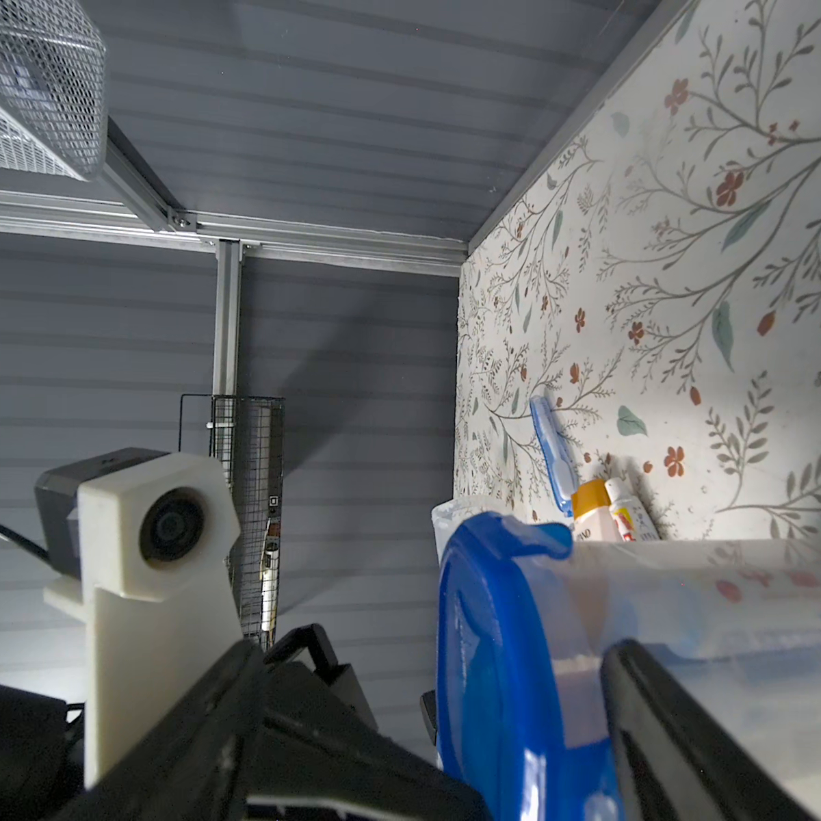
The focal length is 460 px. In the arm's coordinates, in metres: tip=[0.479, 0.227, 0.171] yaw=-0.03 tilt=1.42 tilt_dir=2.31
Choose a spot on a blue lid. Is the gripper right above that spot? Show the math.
Blue lid: pixel (481, 577)
Spot straight below the gripper: (503, 663)
Gap right in the picture ≈ -0.011 m
Gap up in the picture ≈ 0.017 m
Picture right, in the arm's axes = (cos(yaw), sin(yaw)) = (cos(-0.03), sin(-0.03)) = (1.000, -0.030)
Picture up, in the arm's axes = (-sin(yaw), cos(yaw)) = (0.030, 1.000)
Move = gap right × picture right + gap up × picture up = -0.011 × (1.000, -0.030) + 0.017 × (0.030, 1.000) = (-0.010, 0.017) m
Target = tip + move = (0.479, 0.227) + (-0.010, 0.017) = (0.469, 0.244) m
Length of the move = √((-0.010)² + 0.017²) = 0.01972 m
Lined up (within 0.02 m)? 0.01972 < 0.02, so yes
